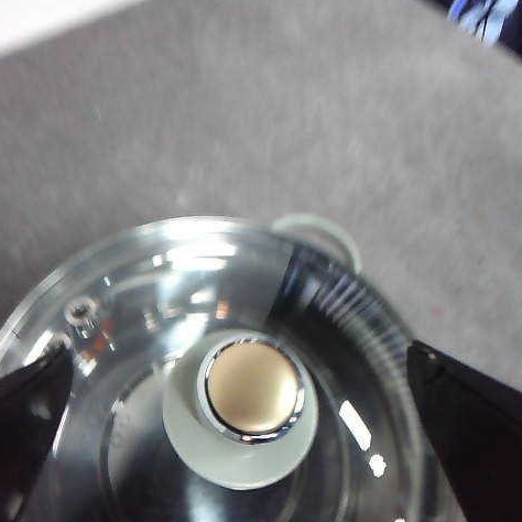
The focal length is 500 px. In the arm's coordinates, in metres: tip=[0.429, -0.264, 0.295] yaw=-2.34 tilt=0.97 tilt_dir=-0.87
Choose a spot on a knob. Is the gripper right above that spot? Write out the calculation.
Knob: at (253, 390)
Going straight down, the gripper lands at: (208, 455)
Error right in the image ≈ 0.016 m
Error up in the image ≈ 0.021 m
Image right, in the arm's axes = (cos(yaw), sin(yaw)) = (cos(-2.34), sin(-2.34)) = (-0.696, -0.718)
Image up, in the arm's axes = (-sin(yaw), cos(yaw)) = (0.718, -0.696)
Move = error right × image right + error up × image up = 0.016 × (-0.696, -0.718) + 0.021 × (0.718, -0.696) = (0.004, -0.026) m
Target = tip + move = (0.429, -0.264) + (0.004, -0.026) = (0.433, -0.290) m
Distance to move = √(0.004² + (-0.026)²) = 0.026 m
Lined up (within 0.02 m)? 0.026 ≥ 0.02, so no
